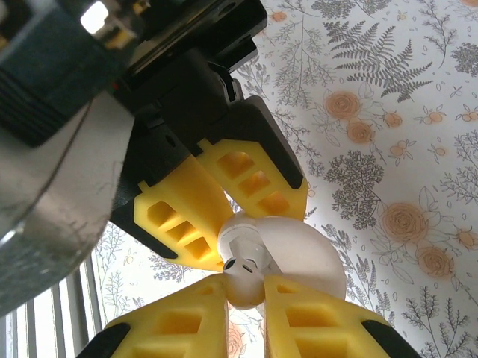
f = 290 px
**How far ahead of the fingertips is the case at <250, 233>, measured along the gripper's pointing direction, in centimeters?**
1.9 cm.

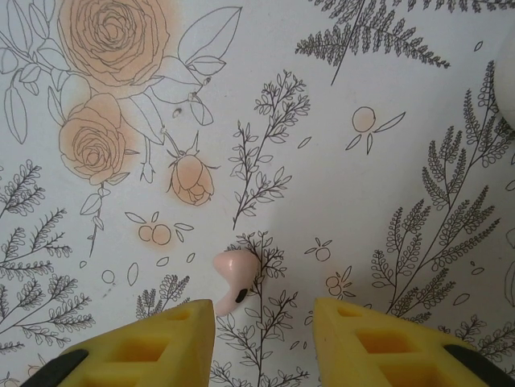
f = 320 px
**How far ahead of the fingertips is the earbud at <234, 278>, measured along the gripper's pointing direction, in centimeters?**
2.5 cm.

